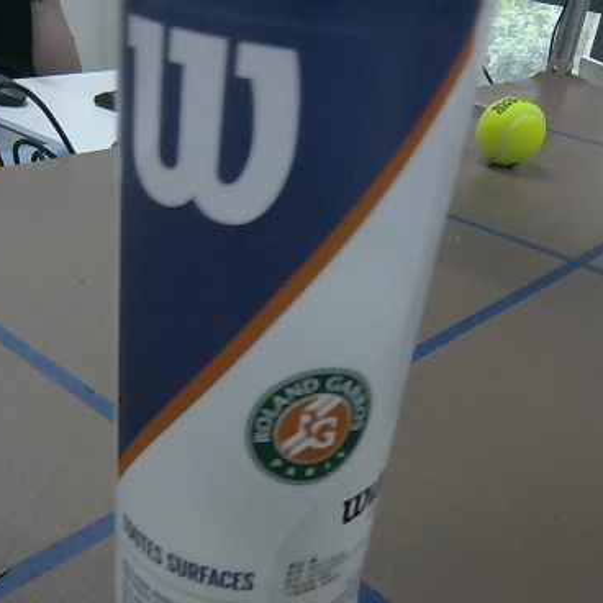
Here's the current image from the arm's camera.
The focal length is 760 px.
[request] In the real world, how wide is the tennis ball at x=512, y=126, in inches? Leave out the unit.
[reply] 2.6
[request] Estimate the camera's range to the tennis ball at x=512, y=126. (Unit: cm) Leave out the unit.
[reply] 75.6
